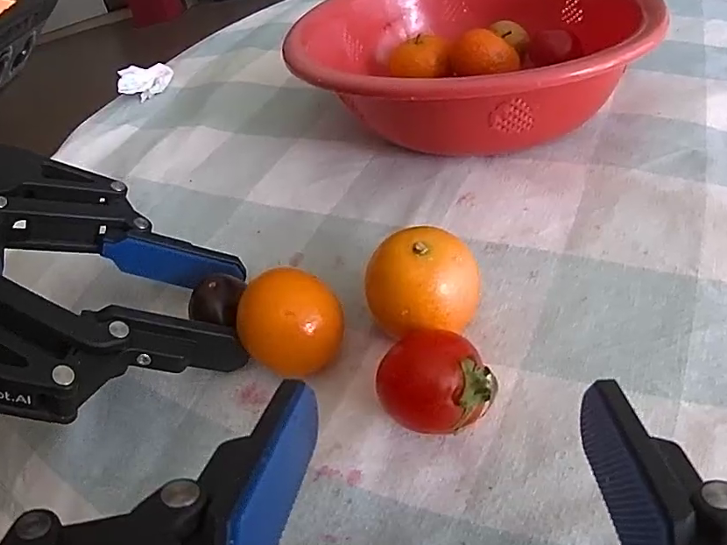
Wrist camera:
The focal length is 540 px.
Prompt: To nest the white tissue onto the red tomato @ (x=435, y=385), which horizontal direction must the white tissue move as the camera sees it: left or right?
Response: right

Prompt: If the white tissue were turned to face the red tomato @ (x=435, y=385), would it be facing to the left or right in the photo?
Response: right

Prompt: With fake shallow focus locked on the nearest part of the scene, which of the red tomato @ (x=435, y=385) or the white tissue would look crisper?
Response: the red tomato

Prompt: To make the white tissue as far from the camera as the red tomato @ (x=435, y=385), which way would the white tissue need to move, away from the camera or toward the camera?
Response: toward the camera

